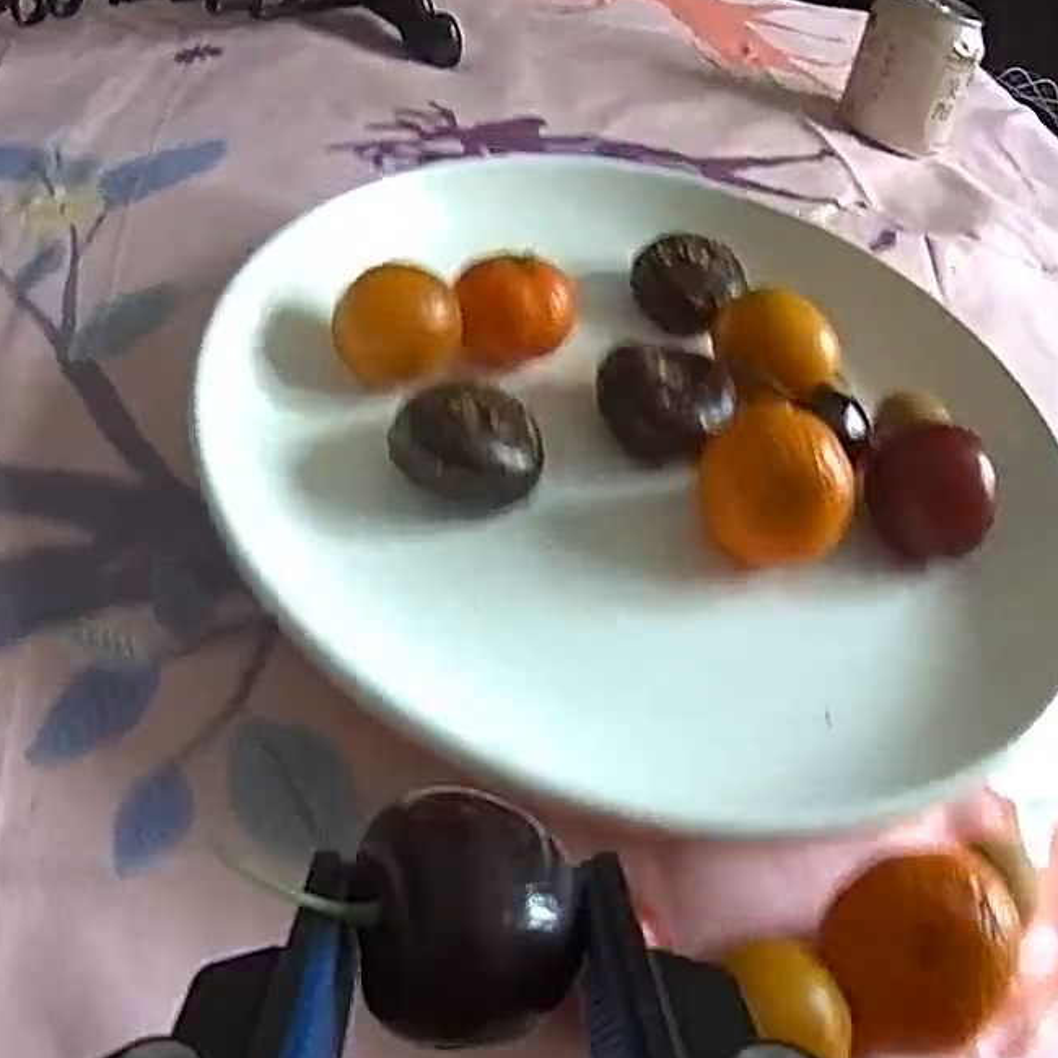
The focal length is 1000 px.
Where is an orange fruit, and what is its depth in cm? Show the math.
Location: (772, 484)
Edge pixels: (778, 401), (778, 563)
Apparent size = 563 - 401 = 162 px
True size ≈ 4.1 cm
Distance from the camera = focal length * true size / apparent size = 1000 * 4.1 / 162 = 25.3 cm
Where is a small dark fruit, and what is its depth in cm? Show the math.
Location: (474, 939)
Edge pixels: (461, 789), (467, 1045)
Apparent size = sqrt((467 - 461)^2 + (1045 - 789)^2) = 256 px
True size ≈ 2.9 cm
Distance from the camera = focal length * true size / apparent size = 1000 * 2.9 / 256 = 11.3 cm
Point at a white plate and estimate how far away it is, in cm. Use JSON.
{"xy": [573, 645], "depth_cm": 23.9}
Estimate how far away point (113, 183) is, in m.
0.348
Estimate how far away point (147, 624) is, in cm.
23.6
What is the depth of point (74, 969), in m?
0.183
